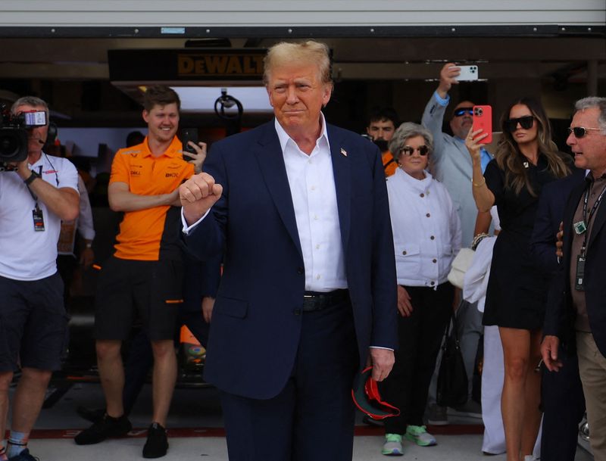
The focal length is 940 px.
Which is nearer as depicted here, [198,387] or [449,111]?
[198,387]

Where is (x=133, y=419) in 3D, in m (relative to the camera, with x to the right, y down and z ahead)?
(-1.13, 1.27, 6.32)

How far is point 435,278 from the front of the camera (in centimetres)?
561

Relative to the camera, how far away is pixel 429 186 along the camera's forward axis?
5.77 metres

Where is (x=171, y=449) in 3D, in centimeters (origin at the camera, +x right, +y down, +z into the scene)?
(-77, 129, 554)

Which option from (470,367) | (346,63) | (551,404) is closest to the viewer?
(551,404)

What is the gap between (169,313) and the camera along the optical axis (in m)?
5.56

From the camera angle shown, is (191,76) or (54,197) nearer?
(54,197)

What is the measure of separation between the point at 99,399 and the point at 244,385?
395 centimetres

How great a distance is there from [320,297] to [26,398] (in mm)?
2566

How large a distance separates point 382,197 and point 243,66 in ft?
16.0

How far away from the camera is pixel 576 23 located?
561 cm

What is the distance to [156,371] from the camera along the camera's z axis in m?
5.62

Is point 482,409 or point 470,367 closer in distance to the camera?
point 482,409

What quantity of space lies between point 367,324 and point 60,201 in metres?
2.48

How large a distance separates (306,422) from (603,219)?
1.55m

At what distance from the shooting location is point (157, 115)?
569 centimetres

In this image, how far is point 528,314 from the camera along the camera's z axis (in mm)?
4840

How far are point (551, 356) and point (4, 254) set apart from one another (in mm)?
2860

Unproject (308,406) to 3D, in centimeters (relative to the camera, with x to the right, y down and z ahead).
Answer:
(2, 61, 328)

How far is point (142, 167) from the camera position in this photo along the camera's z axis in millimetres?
5668

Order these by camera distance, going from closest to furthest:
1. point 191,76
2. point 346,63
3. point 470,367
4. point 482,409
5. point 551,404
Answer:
point 551,404 < point 482,409 < point 470,367 < point 191,76 < point 346,63

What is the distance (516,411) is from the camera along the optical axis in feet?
16.1
